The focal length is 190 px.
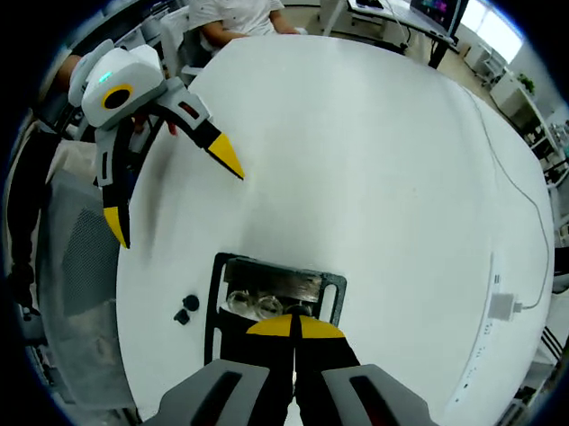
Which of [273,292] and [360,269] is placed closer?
[273,292]

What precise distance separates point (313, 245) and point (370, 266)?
0.064 meters

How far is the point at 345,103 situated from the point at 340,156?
98 mm

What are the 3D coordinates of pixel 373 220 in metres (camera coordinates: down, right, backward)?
(0.007, 0.094, -0.188)

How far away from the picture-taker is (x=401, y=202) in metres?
0.191

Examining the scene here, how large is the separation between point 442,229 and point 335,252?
147mm

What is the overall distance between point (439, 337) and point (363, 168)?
0.793 ft

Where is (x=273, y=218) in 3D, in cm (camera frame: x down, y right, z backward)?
(0.6, -1.2, -19.8)

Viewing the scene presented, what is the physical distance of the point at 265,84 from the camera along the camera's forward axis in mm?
257

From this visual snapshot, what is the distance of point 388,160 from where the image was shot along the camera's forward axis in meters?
0.205

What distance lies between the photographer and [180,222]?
0.208m

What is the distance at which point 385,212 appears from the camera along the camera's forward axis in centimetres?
18.9

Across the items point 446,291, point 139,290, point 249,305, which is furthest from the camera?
point 139,290

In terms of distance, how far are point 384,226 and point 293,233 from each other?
9.9 cm

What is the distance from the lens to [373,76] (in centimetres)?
25.1

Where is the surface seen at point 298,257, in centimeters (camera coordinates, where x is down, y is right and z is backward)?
(4.4, 1.4, -18.6)

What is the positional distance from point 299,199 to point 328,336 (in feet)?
0.476

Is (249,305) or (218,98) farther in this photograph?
(218,98)

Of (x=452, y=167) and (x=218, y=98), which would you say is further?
(x=218, y=98)

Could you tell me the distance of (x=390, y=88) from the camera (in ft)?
0.792

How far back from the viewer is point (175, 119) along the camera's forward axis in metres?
0.147

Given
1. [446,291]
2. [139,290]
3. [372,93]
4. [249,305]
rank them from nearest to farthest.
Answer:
[249,305] < [446,291] < [139,290] < [372,93]

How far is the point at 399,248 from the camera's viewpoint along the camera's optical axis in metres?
0.178
